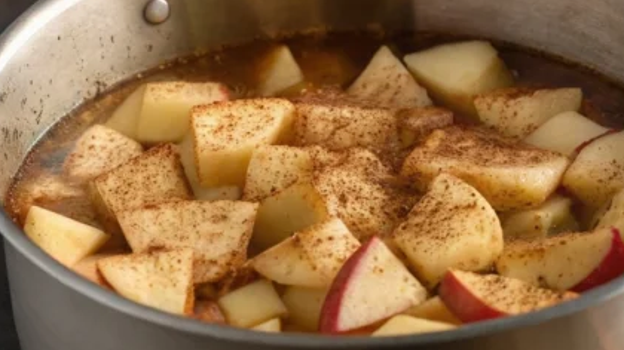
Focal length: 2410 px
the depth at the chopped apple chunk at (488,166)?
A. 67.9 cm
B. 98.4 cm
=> A.
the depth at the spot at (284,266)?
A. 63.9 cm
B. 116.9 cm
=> A.
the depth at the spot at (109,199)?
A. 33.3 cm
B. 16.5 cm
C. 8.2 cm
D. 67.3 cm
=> D.
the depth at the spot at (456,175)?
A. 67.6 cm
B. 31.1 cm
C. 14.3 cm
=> A.
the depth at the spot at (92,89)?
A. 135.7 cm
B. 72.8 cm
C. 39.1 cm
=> B.
